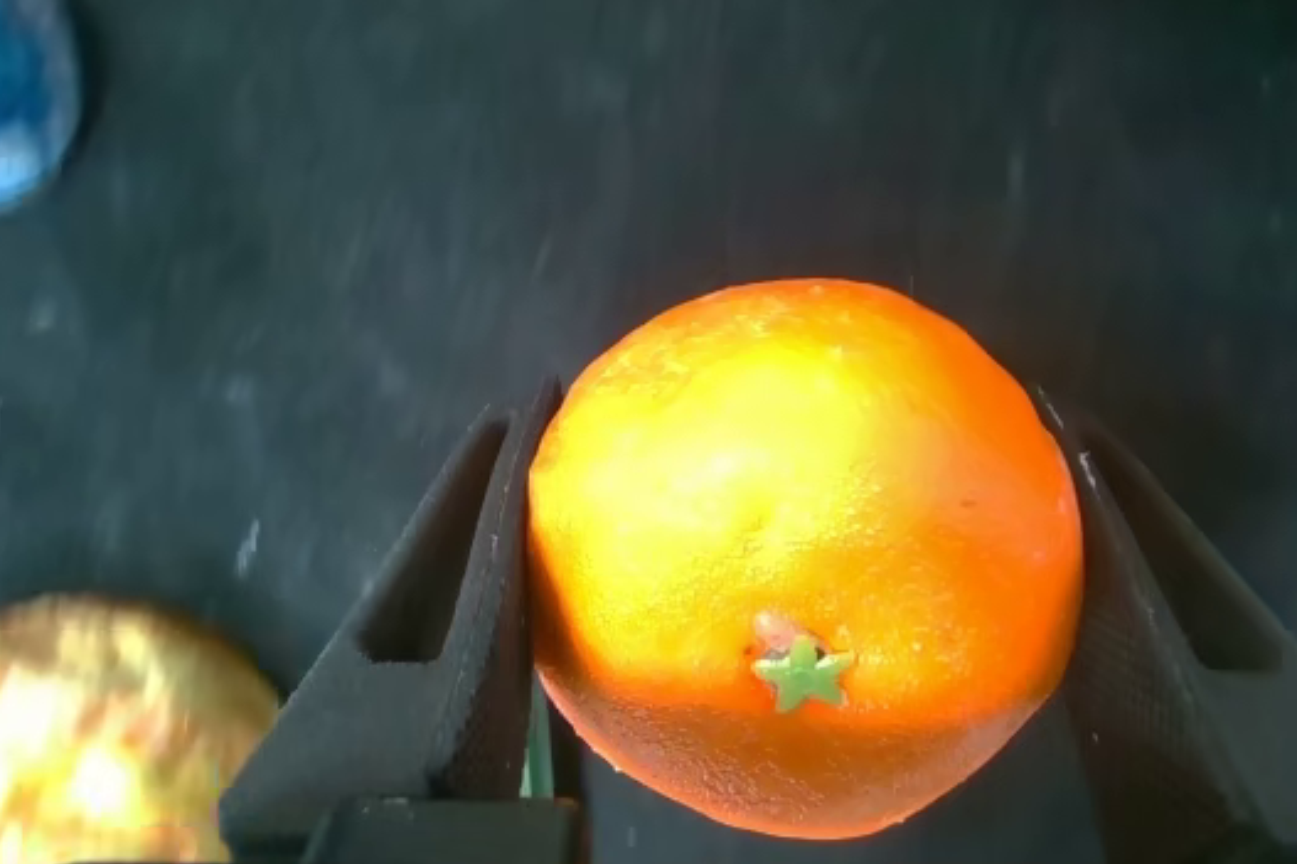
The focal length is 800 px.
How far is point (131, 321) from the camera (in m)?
0.14
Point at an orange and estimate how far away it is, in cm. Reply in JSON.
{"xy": [806, 520], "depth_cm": 8.2}
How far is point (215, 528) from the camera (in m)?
0.16
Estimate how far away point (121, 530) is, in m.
0.16
